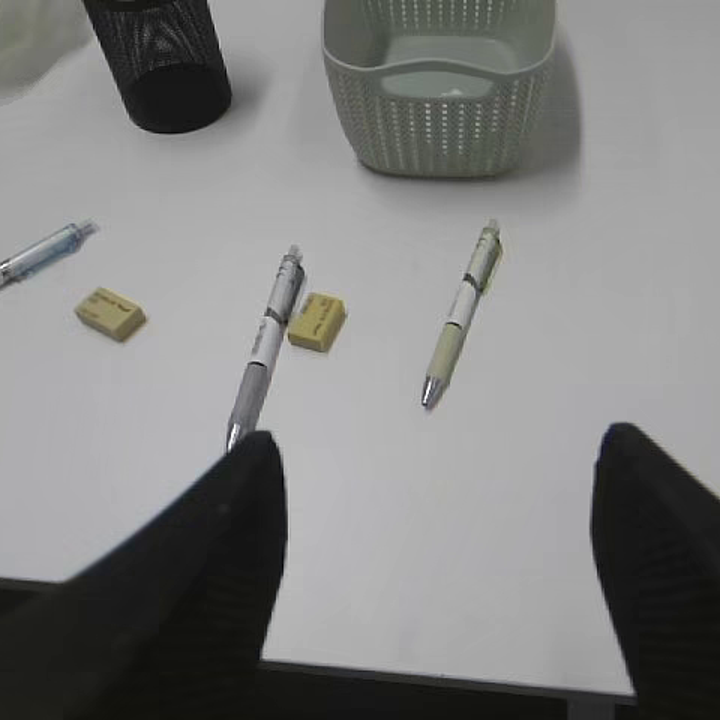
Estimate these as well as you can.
(1) is the pen @ x=488, y=248 left of the jaws
(yes/no)
Solution: no
(2) Say whether I should move up or down, in my camera's view, to point at the basket @ x=438, y=81.
Solution: up
(3) How far ahead of your fingertips is the eraser @ x=105, y=311, counting only the way the gripper faces?
Solution: 29.3cm
(4) Find the left/right offset of the eraser @ x=105, y=311 relative to the tips of the gripper.
Solution: left 18.6cm
